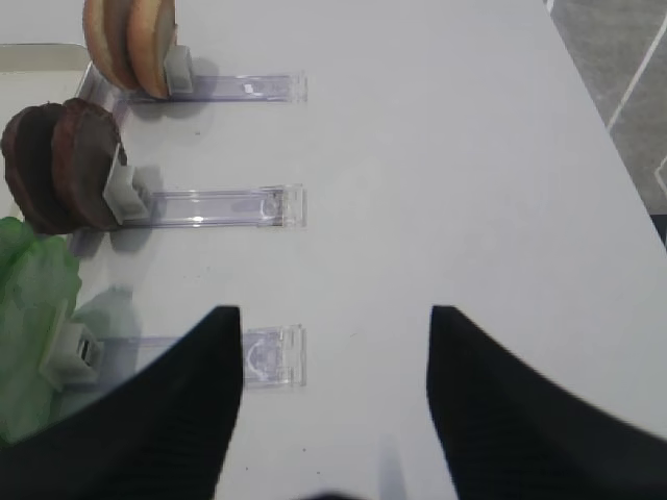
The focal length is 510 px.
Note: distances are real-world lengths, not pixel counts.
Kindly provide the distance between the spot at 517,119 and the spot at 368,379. Straight-line distance, the spot at 517,119 to the spot at 368,379: 28.2 cm.
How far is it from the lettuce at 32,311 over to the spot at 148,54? The straight-line distance between the lettuce at 32,311 and the spot at 148,54 is 21.5 cm.
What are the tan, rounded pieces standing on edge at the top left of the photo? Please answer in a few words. Burger bun halves
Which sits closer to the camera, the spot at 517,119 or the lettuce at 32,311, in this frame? Comparing the spot at 517,119 with the lettuce at 32,311, the nearer to the camera is the lettuce at 32,311.
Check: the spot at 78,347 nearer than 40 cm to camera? yes
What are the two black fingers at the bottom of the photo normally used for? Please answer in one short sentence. They are used for grasping and holding objects.
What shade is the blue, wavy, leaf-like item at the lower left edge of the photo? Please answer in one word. Green
